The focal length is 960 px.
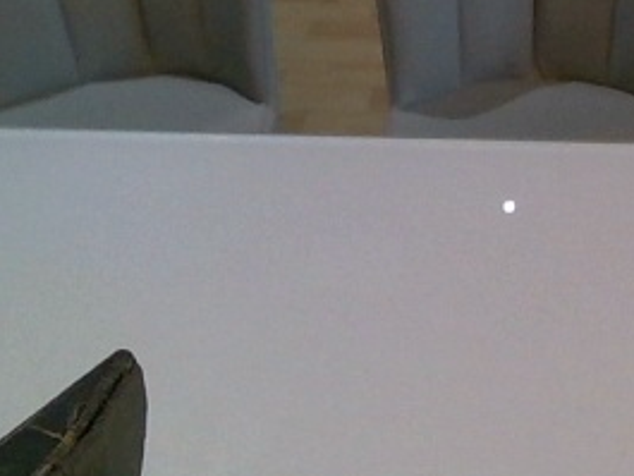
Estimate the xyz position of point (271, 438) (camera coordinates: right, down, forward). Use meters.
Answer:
(-0.025, 0.116, 0.570)

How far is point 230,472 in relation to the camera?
1.816ft

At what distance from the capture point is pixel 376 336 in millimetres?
632

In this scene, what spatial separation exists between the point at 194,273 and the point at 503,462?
0.899 ft

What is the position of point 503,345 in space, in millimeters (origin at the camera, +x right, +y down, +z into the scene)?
(121, 70, 610)

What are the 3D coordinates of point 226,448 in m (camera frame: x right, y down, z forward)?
(-0.050, 0.120, 0.569)

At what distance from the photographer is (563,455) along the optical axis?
1.754ft

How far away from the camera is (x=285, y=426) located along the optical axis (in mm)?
577

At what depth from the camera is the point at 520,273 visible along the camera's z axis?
2.181ft

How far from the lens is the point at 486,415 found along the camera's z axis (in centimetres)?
56.6

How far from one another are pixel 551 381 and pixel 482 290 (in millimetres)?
96

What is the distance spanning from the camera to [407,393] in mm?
587

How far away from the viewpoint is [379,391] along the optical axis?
0.592 metres

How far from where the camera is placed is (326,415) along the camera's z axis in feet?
1.904
